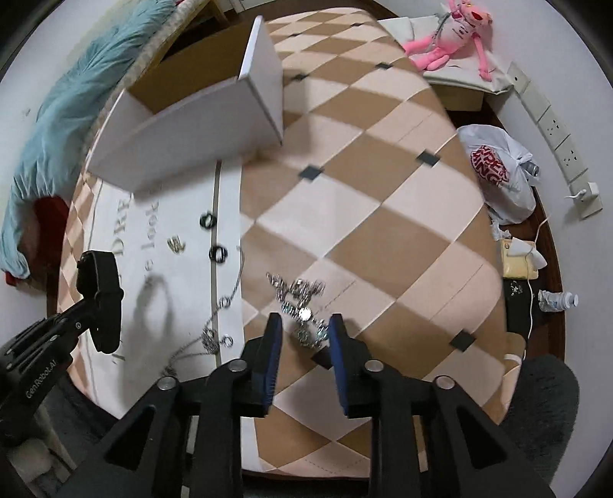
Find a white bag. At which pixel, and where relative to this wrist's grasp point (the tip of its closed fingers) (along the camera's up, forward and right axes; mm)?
(498, 172), offset (230, 231, 423)

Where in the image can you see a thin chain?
[209,341]

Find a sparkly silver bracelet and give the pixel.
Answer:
(299, 299)

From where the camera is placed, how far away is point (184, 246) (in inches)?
6.74

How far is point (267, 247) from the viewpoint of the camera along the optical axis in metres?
0.15

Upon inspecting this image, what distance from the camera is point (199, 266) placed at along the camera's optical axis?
164mm

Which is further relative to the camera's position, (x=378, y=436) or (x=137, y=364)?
(x=137, y=364)

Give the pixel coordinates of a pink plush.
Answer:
(452, 34)

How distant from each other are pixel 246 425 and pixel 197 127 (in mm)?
211

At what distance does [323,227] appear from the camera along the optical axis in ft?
0.48

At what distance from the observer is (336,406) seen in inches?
4.91

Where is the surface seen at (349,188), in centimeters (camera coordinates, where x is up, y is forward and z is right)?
(4.7, 14.8, 2.9)

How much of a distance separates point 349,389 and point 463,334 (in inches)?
3.60

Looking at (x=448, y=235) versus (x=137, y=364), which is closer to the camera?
(x=448, y=235)

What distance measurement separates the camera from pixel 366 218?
14.1cm

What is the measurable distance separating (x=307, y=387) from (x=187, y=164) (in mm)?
197

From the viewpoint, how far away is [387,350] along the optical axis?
12.5 cm

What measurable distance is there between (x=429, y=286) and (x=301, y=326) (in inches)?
3.17

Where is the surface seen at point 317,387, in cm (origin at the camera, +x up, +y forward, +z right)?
(-7.7, 13.0, 0.8)

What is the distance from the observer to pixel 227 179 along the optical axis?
0.17 metres
